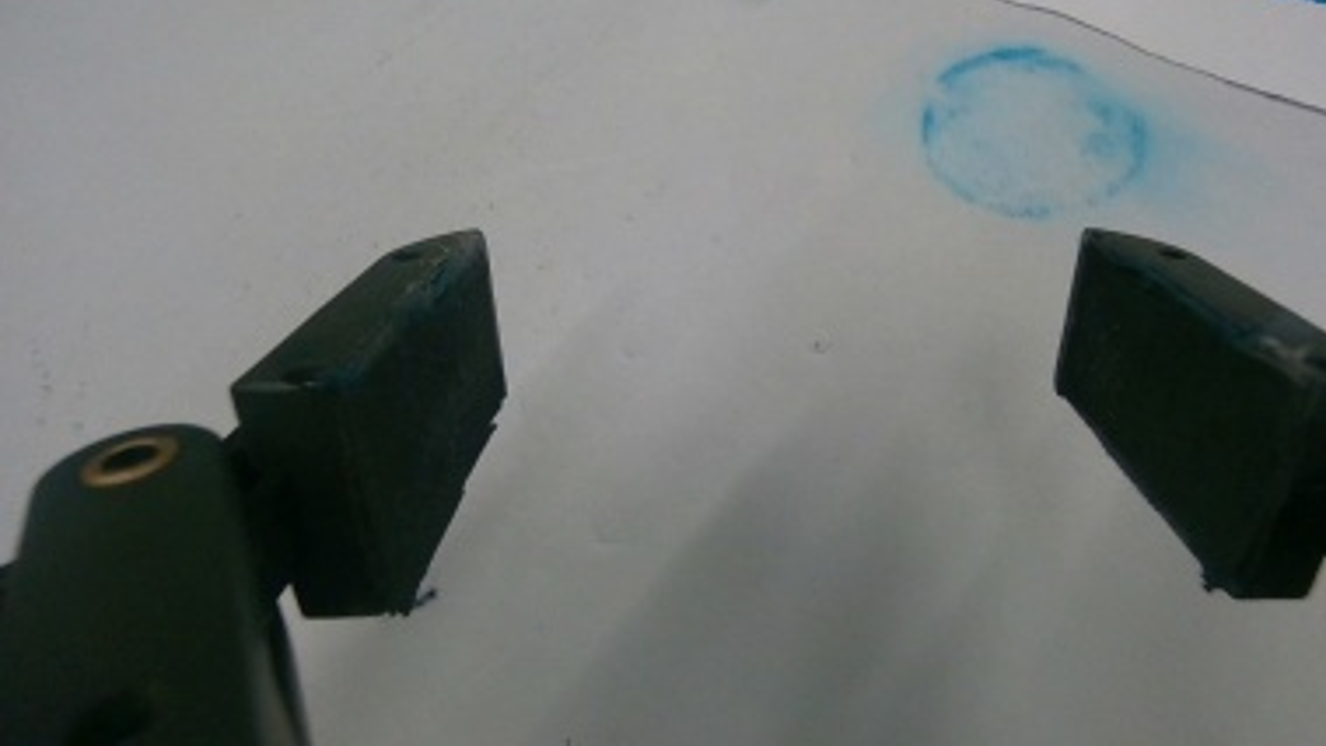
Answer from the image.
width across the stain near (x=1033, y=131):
4.7 centimetres.
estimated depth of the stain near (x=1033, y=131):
16.0 centimetres.
